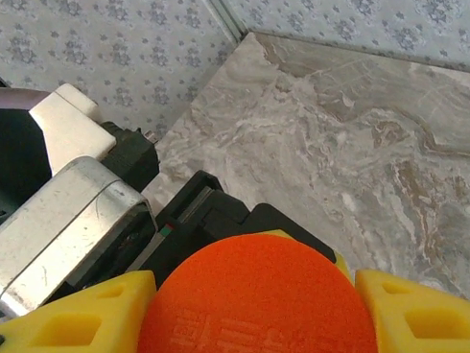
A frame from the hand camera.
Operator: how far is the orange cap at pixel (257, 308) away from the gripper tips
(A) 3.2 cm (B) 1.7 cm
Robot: (B) 1.7 cm
